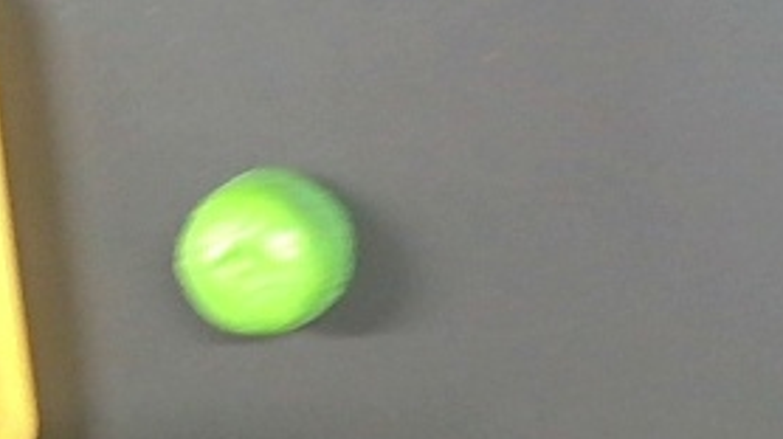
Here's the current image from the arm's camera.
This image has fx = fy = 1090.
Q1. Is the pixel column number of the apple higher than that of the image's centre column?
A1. no

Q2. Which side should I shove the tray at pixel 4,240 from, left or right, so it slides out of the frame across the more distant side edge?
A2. left

